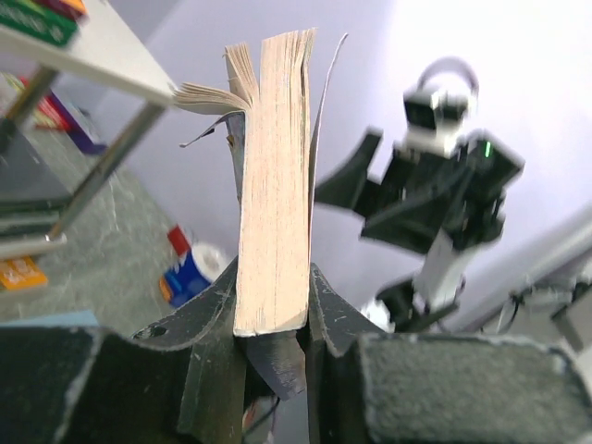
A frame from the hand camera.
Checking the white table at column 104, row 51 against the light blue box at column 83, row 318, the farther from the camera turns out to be the light blue box.
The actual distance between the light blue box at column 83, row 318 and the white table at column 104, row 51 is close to 15.4 inches.
